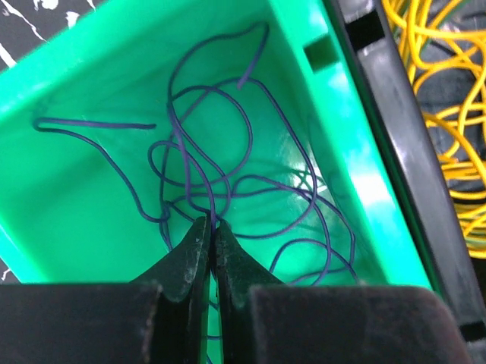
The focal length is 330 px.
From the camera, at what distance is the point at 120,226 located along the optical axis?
15.8 cm

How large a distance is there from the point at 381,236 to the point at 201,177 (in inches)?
3.82

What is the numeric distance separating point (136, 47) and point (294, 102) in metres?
0.082

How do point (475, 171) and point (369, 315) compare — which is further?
point (475, 171)

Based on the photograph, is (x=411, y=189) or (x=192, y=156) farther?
(x=192, y=156)

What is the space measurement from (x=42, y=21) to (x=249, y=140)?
0.116 meters

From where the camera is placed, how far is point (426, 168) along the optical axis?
0.083m

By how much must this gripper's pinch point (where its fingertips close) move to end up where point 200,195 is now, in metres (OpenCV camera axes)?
(-0.008, -0.012, 0.022)

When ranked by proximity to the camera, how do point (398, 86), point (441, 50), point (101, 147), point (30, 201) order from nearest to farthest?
1. point (398, 86)
2. point (30, 201)
3. point (441, 50)
4. point (101, 147)

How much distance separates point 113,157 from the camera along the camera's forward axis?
168 millimetres

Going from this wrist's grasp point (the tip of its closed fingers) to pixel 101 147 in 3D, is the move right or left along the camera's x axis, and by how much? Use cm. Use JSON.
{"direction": "left", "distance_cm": 5.9}

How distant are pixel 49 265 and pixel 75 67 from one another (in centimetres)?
6.9

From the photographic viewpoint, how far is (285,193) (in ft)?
0.557

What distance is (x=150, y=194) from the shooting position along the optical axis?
174 millimetres

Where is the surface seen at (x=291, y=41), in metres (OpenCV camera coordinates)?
(0.011, -0.032, 0.076)

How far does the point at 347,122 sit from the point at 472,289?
0.059 metres

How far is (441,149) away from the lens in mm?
156

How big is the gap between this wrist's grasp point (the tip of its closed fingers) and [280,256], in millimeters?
53

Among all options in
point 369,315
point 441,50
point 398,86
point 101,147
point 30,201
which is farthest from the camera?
point 101,147

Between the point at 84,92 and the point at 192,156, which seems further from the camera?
the point at 192,156

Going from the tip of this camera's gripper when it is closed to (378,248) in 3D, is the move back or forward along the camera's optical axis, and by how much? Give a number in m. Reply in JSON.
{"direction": "back", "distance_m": 0.056}

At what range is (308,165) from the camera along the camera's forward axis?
16.1 centimetres

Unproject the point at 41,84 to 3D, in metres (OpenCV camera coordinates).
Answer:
(-0.053, -0.026, 0.082)

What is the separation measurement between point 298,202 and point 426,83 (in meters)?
0.078

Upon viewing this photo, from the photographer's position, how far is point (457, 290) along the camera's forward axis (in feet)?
0.307

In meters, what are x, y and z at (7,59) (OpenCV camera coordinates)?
(-0.121, -0.063, 0.158)

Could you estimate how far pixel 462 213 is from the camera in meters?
0.154
